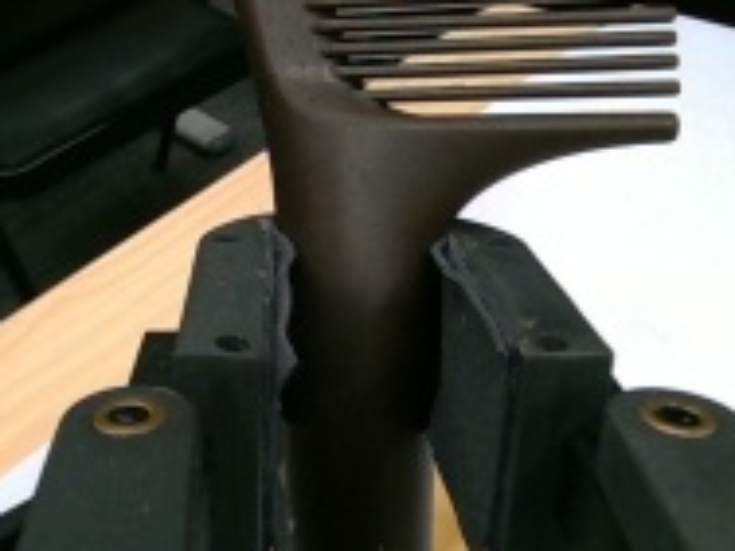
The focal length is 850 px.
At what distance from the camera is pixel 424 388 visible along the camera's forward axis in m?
0.10

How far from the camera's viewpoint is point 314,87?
103 millimetres

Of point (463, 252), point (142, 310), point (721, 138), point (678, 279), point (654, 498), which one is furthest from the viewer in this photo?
point (721, 138)

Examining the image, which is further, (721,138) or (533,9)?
(721,138)

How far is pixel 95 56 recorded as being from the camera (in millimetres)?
1008

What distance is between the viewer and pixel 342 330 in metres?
0.10

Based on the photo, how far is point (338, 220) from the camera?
0.10 meters

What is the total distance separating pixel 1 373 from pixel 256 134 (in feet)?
4.13

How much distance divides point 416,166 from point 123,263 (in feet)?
1.15

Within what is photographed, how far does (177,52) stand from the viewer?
3.298 feet

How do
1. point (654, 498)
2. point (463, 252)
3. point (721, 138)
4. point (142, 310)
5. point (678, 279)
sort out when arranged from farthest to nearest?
point (721, 138)
point (142, 310)
point (678, 279)
point (463, 252)
point (654, 498)

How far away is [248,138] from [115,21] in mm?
532

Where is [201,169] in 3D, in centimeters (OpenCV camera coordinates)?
(-31.0, -19.5, 155.9)

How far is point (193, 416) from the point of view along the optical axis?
7.3 cm

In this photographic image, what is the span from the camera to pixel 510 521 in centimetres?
8.3

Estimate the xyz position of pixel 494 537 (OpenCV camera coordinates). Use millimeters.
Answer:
(12, 26, 85)

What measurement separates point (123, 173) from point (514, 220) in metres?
1.28

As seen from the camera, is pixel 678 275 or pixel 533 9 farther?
pixel 678 275

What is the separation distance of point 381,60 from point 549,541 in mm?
58

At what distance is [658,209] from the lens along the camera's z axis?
40.2 cm

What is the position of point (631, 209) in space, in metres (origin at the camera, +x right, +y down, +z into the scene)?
(0.121, -0.030, 0.403)

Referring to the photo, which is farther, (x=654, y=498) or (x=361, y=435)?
(x=361, y=435)

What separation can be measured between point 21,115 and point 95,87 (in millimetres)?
89
